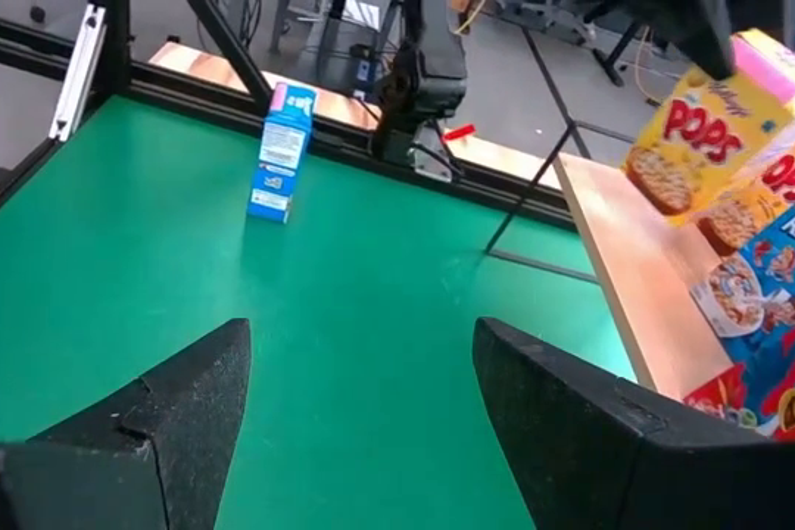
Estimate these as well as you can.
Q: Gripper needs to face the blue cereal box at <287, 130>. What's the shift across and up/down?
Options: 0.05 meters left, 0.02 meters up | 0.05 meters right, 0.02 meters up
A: 0.05 meters left, 0.02 meters up
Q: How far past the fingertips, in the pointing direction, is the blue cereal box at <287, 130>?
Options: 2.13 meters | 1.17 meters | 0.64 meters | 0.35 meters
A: 0.35 meters
